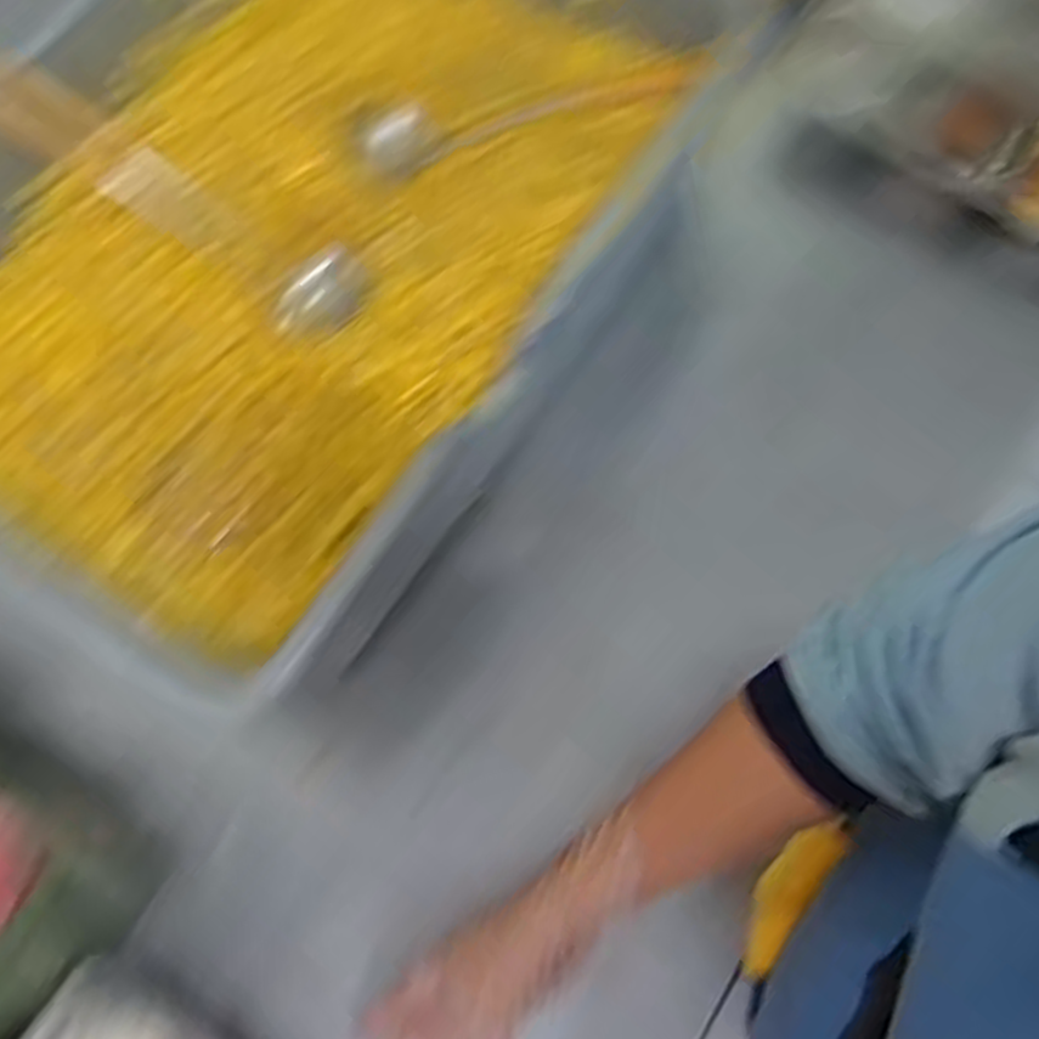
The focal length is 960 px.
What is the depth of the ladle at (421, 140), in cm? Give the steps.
Edge pixels: (357, 151), (704, 63)
Real size ≈ 27.0 cm
Size in pixels = √((704 − 357)² + (151 − 63)²) = 358 px
Distance from the camera = focal length × real size / size in pixels = 960 × 27.0 / 358 = 72.4 cm
